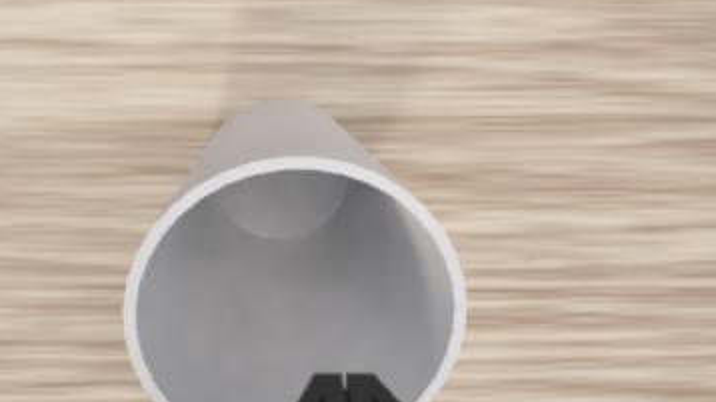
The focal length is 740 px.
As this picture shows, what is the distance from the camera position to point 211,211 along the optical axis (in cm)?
27.3

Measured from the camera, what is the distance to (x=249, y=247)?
0.28 m

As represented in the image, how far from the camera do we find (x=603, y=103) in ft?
0.97

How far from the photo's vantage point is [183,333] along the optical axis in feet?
0.69

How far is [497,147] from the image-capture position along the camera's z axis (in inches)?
11.71

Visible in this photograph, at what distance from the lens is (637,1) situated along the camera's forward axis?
284mm

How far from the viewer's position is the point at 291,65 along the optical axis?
0.28m

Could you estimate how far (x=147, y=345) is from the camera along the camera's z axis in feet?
0.61
